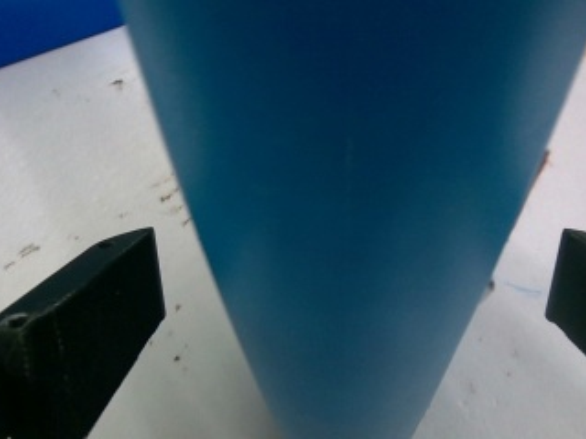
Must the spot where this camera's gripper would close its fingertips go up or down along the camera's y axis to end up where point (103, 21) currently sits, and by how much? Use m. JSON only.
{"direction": "up", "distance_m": 0.171}

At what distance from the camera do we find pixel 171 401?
141mm

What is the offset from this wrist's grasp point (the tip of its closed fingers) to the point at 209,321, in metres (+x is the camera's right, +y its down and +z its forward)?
(-0.048, 0.034, 0.048)

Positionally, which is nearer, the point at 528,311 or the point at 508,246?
the point at 528,311

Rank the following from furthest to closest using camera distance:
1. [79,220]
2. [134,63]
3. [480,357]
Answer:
[134,63]
[79,220]
[480,357]

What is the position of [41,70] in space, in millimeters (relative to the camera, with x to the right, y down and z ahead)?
(-187, -112, 307)

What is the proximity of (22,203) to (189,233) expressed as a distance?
0.313 feet

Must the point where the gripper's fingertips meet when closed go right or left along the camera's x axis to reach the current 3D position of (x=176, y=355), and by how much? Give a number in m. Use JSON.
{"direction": "left", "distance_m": 0.059}

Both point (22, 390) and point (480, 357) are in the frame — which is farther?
point (480, 357)

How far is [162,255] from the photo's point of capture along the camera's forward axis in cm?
18.3

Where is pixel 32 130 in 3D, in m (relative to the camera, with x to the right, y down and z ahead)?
(-0.162, -0.055, 0.256)

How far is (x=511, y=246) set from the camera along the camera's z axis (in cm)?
16.8

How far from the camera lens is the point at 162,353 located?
0.153m

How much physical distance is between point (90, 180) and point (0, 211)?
0.045 meters

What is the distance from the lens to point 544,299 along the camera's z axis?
0.496 ft

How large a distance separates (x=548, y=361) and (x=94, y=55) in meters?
0.352

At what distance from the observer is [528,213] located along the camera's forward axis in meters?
0.179

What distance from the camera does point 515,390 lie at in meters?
0.131

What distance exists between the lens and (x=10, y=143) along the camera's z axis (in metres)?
0.249

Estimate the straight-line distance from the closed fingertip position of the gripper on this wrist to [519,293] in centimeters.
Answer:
8.9

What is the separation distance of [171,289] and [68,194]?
0.297 feet

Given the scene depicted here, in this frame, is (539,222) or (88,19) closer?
(539,222)

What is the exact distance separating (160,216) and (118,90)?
0.131m

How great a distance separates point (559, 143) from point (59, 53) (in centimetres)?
35.9

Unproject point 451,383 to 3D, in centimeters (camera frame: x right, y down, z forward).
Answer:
(5.5, 5.7, 13.5)

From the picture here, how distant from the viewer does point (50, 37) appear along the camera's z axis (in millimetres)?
320

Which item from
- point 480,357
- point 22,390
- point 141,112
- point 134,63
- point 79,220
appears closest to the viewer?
point 22,390
